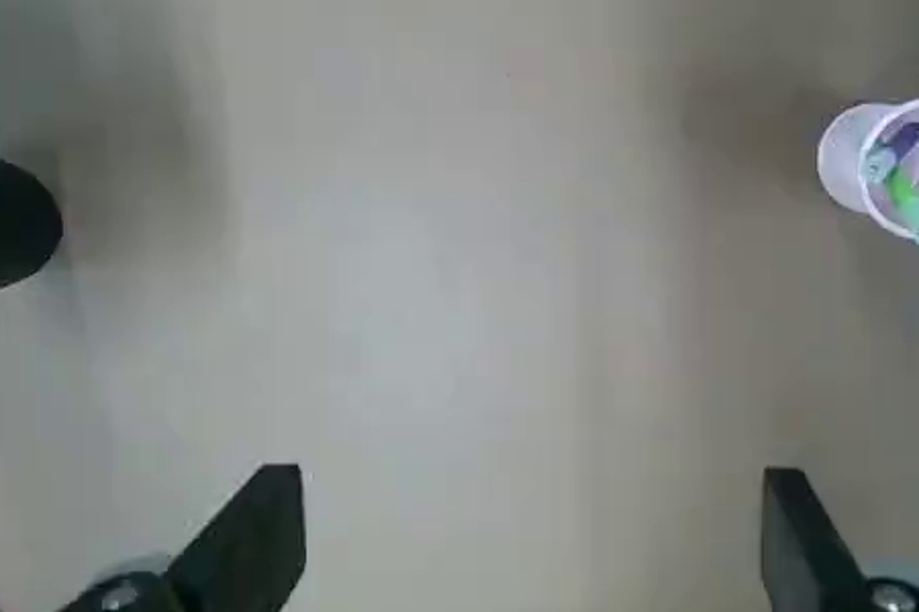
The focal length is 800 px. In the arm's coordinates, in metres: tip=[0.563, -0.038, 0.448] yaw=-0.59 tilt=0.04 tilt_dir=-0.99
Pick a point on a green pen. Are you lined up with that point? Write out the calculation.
Green pen: at (905, 190)
Going straight down, the gripper lands at: (559, 207)
Gap right in the picture: about 0.233 m
Gap up in the picture: about 0.018 m
Picture right, in the arm's axes = (cos(yaw), sin(yaw)) = (cos(-0.59), sin(-0.59)) = (0.831, -0.556)
Picture up, in the arm's axes = (-sin(yaw), cos(yaw)) = (0.556, 0.831)
Move = gap right * picture right + gap up * picture up = 0.233 * (0.831, -0.556) + 0.018 * (0.556, 0.831) = (0.204, -0.115) m
Target = tip + move = (0.563, -0.038) + (0.204, -0.115) = (0.767, -0.153) m
Distance to move = sqrt(0.204^2 + (-0.115)^2) = 0.234 m
Lined up (within 0.02 m)? 0.234 >= 0.02, so no
